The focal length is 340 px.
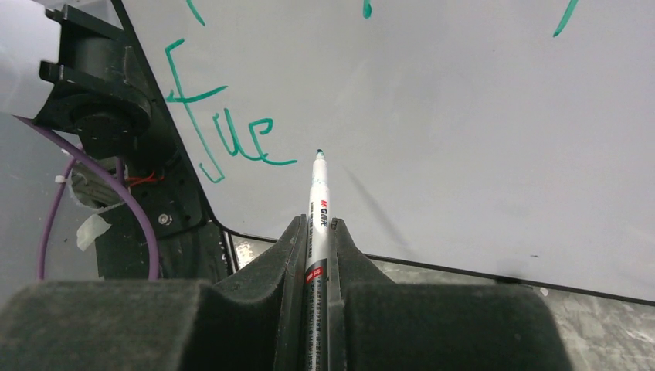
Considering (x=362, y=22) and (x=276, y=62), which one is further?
(x=276, y=62)

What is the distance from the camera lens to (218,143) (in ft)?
0.75

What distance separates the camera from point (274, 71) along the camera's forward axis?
0.592ft

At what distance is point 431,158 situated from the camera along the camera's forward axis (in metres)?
0.20

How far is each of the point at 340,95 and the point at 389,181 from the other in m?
0.07

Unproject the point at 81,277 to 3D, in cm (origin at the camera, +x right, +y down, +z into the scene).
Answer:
(-24.8, 9.2, 32.6)

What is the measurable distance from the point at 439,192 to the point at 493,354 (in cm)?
19.6

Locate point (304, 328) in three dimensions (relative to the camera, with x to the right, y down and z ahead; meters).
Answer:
(-0.008, 0.042, 0.098)

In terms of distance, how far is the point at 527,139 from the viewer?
178mm

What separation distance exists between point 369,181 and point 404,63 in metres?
0.09

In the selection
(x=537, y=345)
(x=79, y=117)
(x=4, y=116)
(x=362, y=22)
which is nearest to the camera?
(x=537, y=345)

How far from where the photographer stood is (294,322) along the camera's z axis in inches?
3.63

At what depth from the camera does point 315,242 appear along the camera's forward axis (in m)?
0.13

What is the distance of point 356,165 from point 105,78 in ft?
0.61

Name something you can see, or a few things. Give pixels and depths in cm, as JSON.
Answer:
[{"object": "marker", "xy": [318, 186], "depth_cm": 16.0}]

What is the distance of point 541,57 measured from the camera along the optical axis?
0.15 m

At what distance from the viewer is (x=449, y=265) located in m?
0.28

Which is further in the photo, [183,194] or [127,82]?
[183,194]
